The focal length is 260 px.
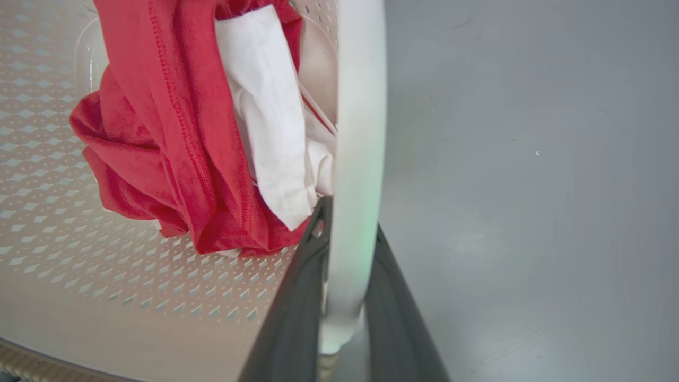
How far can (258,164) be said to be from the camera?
15.9 centimetres

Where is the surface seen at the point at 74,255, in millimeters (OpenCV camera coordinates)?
(-192, 50, 184)

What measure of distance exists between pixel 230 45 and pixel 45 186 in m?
0.21

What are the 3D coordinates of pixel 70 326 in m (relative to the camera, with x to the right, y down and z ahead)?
(-0.152, 0.079, 0.141)

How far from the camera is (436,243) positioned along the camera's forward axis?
0.26 m

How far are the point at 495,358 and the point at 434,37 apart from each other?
1.068ft

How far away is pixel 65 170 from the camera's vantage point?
0.21m

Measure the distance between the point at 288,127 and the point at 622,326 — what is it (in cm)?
39.8

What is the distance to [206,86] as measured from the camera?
0.14m

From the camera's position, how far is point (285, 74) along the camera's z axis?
0.479 feet

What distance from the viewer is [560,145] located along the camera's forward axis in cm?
21.4

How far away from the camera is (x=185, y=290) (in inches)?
6.95

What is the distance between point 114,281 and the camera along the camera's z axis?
174 millimetres

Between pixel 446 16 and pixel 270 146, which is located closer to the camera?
pixel 270 146

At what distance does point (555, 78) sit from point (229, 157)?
0.821ft

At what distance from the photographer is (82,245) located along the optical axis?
192 mm

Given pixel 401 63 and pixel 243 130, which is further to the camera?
pixel 401 63

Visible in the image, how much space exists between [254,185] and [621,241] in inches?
13.02

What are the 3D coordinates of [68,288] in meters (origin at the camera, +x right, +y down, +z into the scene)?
(-0.175, 0.066, 0.162)

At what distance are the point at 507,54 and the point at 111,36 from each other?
26.6cm
